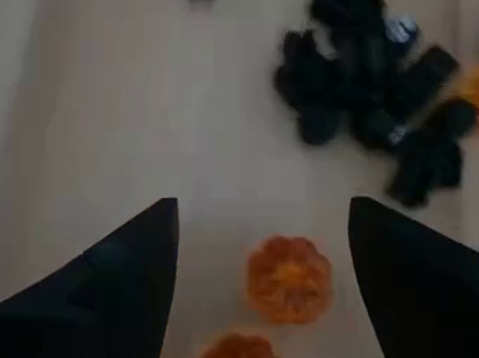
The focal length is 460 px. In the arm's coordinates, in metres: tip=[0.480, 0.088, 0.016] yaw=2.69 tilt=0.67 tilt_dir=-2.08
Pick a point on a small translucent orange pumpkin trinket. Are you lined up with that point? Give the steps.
Small translucent orange pumpkin trinket: pixel (290, 278)
Going straight down, the gripper lands at: (246, 228)
Gap right in the image ≈ 0.011 m
Gap up in the image ≈ -0.014 m
Image right, in the arm's axes = (cos(yaw), sin(yaw)) = (cos(2.69), sin(2.69)) = (-0.900, 0.436)
Image up, in the arm's axes = (-sin(yaw), cos(yaw)) = (-0.436, -0.900)
Move = gap right × image right + gap up × image up = 0.011 × (-0.900, 0.436) + (-0.014) × (-0.436, -0.900) = (-0.004, 0.017) m
Target = tip + move = (0.480, 0.088) + (-0.004, 0.017) = (0.476, 0.105) m
Distance to move = √((-0.004)² + 0.017²) = 0.017 m
Lined up (within 0.02 m)? 0.017 < 0.02, so yes
